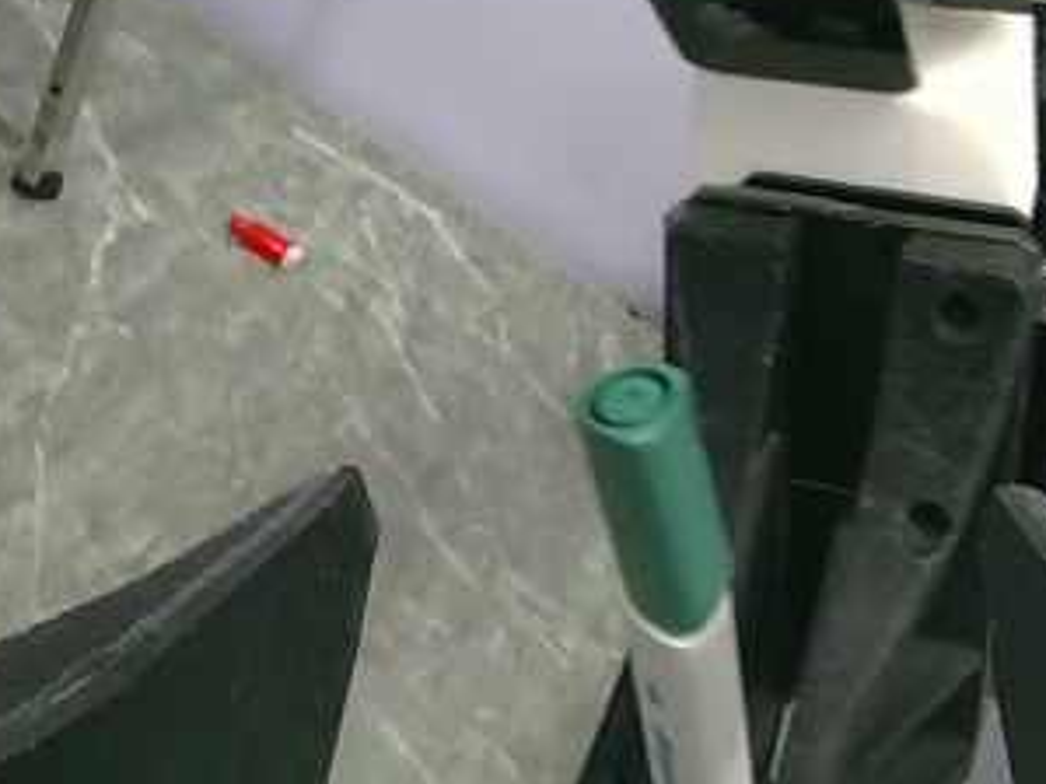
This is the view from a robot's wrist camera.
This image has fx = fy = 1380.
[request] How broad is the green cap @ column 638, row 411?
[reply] 1cm.
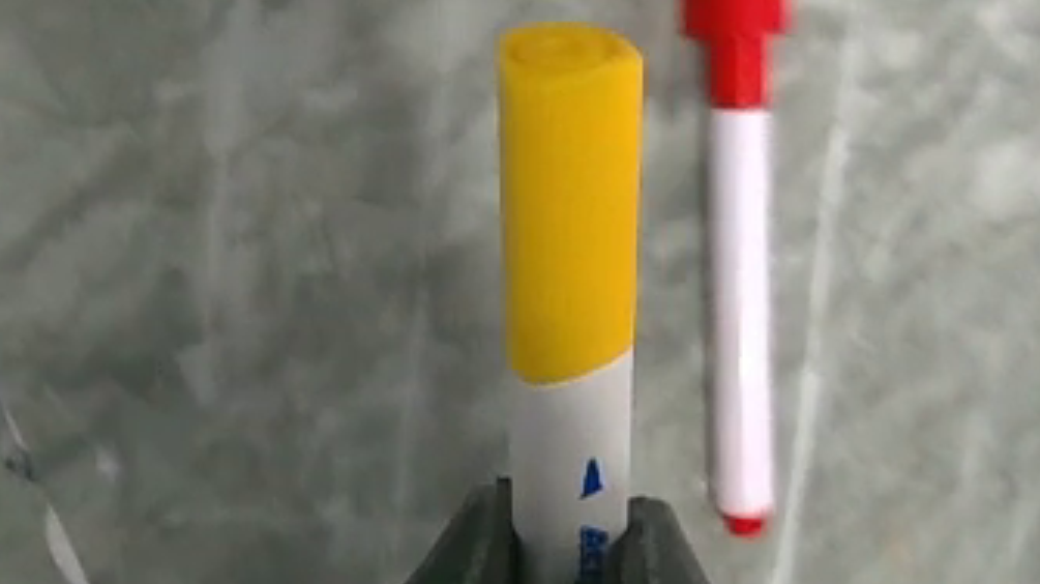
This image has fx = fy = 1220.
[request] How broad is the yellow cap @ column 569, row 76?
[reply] 1cm.
